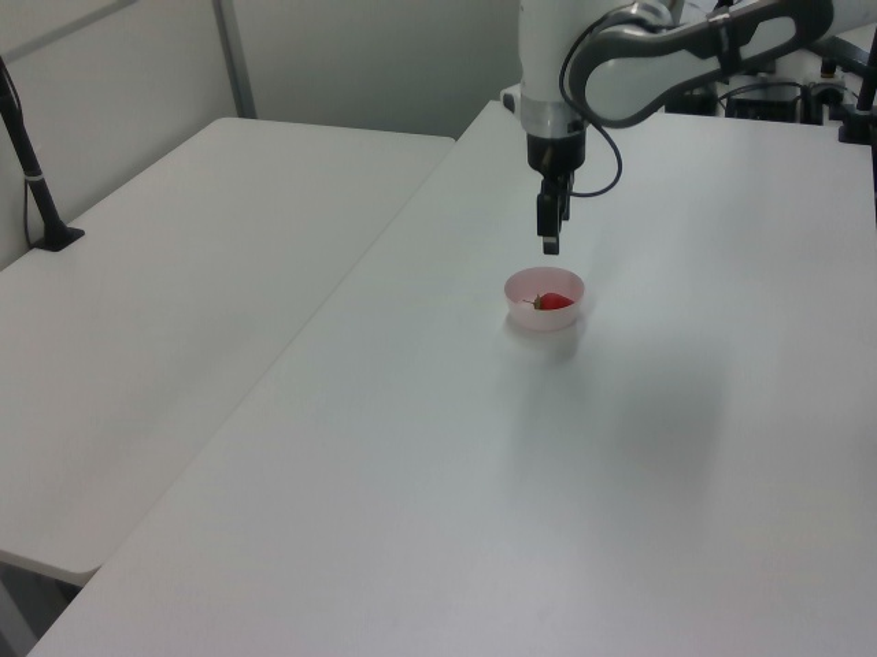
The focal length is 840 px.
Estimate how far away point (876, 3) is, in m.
0.805
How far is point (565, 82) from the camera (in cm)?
97.4
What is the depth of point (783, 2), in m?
0.796
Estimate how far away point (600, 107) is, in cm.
88.1
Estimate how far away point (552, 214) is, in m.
1.057
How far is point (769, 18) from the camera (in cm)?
80.5
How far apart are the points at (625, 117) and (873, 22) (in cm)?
25.4
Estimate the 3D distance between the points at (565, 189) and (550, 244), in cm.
7.5
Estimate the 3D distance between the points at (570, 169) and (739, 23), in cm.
28.7
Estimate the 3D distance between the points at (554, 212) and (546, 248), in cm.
7.1
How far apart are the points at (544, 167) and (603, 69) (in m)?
0.209
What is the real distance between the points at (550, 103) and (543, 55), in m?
0.059
